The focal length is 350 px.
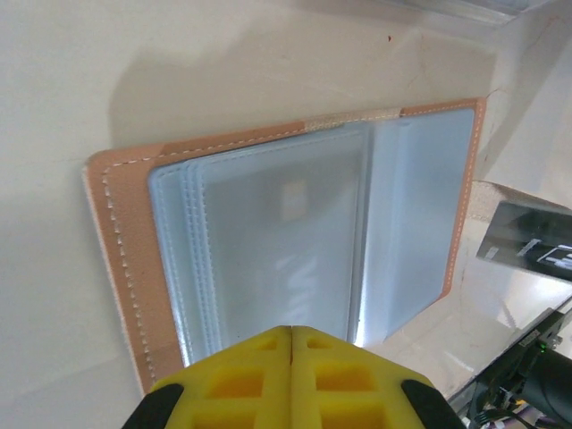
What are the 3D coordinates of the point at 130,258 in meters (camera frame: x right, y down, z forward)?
(-0.037, 0.011, 0.084)

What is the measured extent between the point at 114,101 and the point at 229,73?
28 mm

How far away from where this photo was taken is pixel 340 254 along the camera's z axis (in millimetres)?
122

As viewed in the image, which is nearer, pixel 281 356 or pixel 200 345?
pixel 281 356

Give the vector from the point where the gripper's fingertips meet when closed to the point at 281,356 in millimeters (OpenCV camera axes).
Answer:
(-2, -5, -20)

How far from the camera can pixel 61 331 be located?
0.08 m

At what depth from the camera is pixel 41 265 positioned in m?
0.07

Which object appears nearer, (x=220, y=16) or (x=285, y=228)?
(x=220, y=16)

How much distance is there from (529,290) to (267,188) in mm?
330

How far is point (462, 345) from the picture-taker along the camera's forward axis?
25.8 centimetres

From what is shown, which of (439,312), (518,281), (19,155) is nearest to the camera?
(19,155)

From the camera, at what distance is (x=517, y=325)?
33.8 centimetres

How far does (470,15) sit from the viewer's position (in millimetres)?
137

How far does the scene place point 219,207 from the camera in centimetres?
8.8

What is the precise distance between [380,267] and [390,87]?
6.8cm

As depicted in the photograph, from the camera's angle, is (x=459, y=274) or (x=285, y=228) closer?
(x=285, y=228)

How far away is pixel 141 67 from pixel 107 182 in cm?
2.6

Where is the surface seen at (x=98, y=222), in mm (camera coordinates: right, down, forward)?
(-41, 2, 76)

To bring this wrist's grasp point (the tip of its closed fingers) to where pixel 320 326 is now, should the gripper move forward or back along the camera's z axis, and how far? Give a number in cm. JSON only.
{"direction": "forward", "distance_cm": 3.4}

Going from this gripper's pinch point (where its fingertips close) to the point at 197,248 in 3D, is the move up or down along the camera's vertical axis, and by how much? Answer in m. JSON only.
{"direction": "up", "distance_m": 0.026}

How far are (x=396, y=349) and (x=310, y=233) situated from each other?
120 millimetres

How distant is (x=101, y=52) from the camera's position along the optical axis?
2.74 inches

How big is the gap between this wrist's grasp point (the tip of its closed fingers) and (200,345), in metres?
0.03

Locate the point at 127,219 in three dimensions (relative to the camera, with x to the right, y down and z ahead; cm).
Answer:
(-3.7, 0.1, 8.1)

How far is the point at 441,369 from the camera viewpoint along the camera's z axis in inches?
9.73

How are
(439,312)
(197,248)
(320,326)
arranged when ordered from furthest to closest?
(439,312) → (320,326) → (197,248)

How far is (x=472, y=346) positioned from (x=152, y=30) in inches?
11.81
